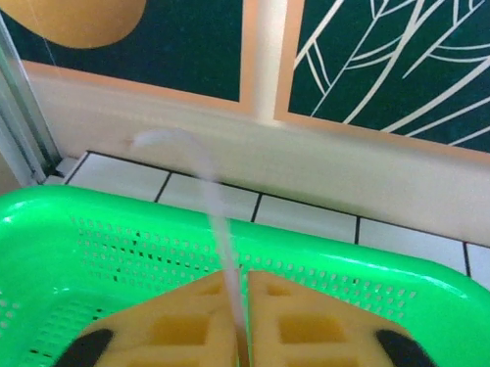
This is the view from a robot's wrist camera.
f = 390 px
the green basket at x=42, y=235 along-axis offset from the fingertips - 15 centimeters.
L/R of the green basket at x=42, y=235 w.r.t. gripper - Left.
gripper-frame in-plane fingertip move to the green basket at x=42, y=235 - 14 centimeters left; 11 centimeters down.
